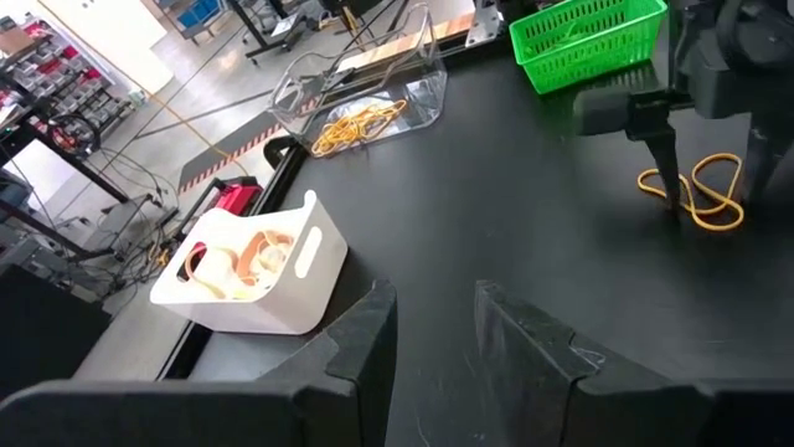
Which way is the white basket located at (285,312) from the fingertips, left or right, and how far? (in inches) left 4.7 inches
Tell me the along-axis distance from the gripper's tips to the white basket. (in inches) 9.3 inches
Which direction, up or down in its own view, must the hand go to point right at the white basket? down
